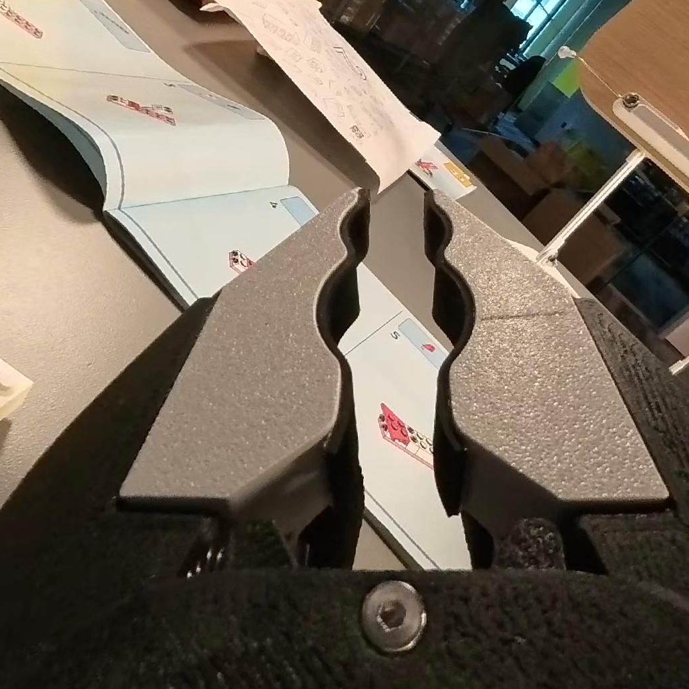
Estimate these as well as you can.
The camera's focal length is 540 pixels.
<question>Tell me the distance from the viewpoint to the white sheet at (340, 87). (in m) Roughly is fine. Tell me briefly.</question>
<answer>The z-distance from the camera to the white sheet at (340, 87) is 0.39 m.</answer>
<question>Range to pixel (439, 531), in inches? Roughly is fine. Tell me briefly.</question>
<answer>From the lens, pixel (439, 531) is about 8 in away.</answer>
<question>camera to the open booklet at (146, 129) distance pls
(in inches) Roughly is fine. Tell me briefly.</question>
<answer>The open booklet at (146, 129) appears at a camera distance of 9 in.</answer>
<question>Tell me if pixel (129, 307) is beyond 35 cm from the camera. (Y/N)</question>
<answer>N</answer>
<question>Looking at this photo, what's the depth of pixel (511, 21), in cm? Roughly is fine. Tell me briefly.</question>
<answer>The camera sees pixel (511, 21) at a depth of 322 cm.</answer>
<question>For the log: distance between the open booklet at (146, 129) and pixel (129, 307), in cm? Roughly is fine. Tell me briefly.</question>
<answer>Going straight from the open booklet at (146, 129) to pixel (129, 307) covers 8 cm.</answer>
